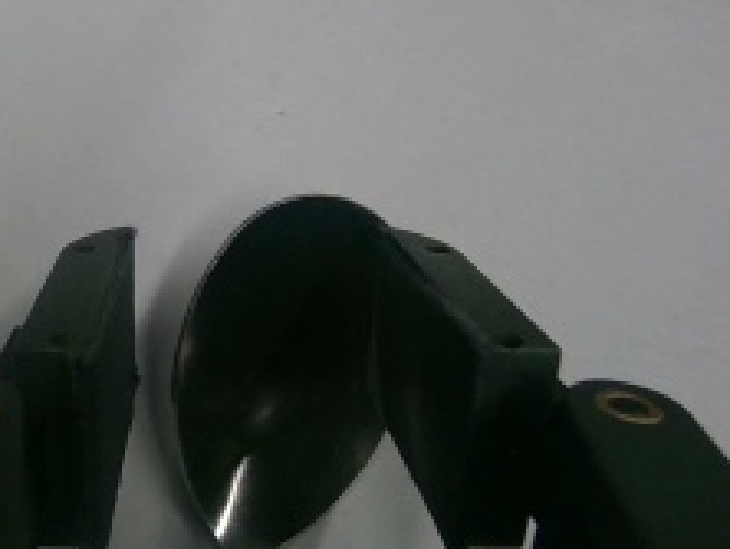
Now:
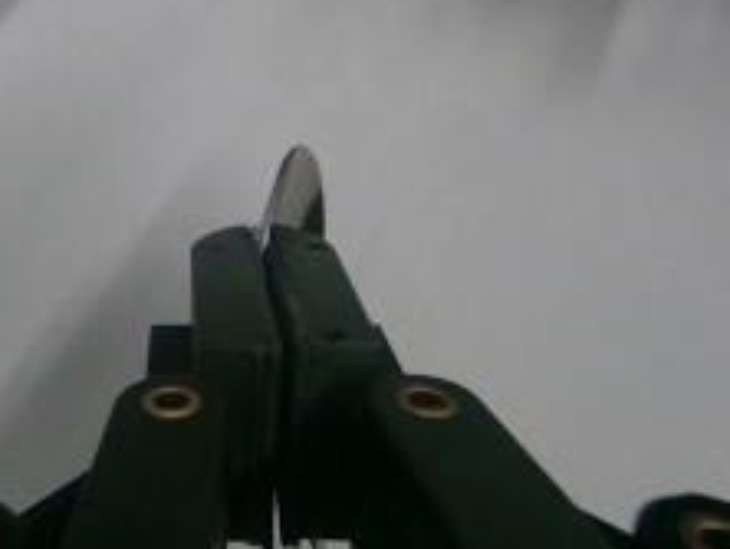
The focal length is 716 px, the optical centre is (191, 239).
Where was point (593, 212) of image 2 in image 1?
[610, 91]
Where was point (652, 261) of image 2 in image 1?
[688, 145]
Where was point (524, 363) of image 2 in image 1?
[542, 281]
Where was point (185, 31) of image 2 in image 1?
out of view
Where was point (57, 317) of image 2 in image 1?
out of view
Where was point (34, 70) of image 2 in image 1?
out of view
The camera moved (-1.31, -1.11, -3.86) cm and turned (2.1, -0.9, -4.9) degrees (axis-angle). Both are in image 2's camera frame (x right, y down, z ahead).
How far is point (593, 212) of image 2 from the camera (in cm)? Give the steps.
In image 1: (610, 91)
Lens distortion: small
Without the rotation = (610, 91) rotated by (-2.1, 0.9, 4.9) degrees = (633, 154)
Disparity in y = 154 - 212 = -58 px
Pixels from centre = 154 - 239 = -85 px
Depth = (focal length * move down - pixels from centre * move ahead) / disparity = (716 * (-1.11) - (-85) * (-3.86)) / (-58) = (-794.76 - 328.1) / (-58) = -1122.86 / (-58) = 19.4 cm
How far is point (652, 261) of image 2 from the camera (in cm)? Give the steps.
In image 1: (688, 145)
Lens distortion: small
Without the rotation = (688, 145) rotated by (-2.1, 0.9, 4.9) degrees = (708, 214)
Disparity in x = 708 - 652 = 56 px
Pixels from centre = 708 - 191 = 517 px
Depth = (focal length * move right - pixels from centre * move ahead) / disparity = (716 * (-1.31) - 517 * (-3.86)) / 56 = (-937.96 - (-1995.62)) / 56 = 1057.66 / 56 = 18.9 cm
